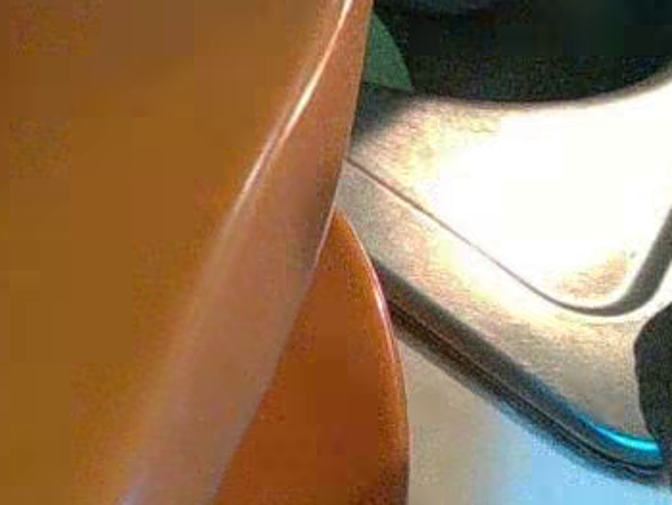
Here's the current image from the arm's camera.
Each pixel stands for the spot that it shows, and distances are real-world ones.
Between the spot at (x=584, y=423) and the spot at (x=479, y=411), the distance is 0.7 in.
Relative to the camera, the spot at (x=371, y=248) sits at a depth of 5.1 in.
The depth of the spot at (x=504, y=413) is 5.0 in.
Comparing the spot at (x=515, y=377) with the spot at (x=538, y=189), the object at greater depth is the spot at (x=538, y=189).
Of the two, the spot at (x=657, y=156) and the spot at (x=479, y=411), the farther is the spot at (x=657, y=156).
